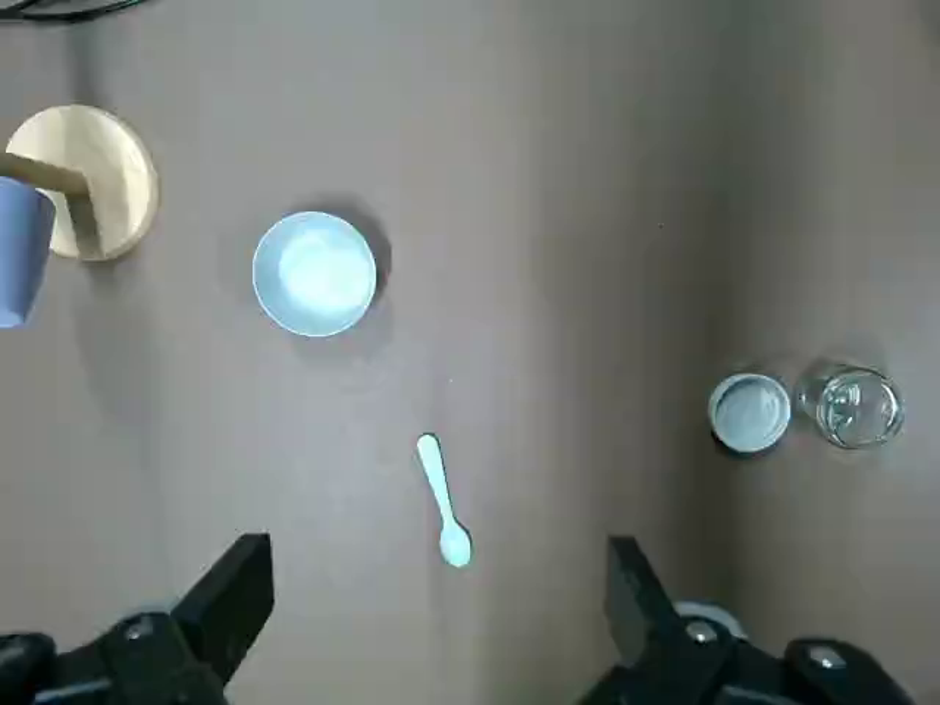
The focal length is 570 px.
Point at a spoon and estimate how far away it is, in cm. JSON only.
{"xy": [445, 507], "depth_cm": 62.7}
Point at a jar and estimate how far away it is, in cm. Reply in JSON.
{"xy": [858, 407], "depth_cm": 58.9}
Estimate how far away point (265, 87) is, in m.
0.561
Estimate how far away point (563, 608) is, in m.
0.649
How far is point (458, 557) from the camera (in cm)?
63.6
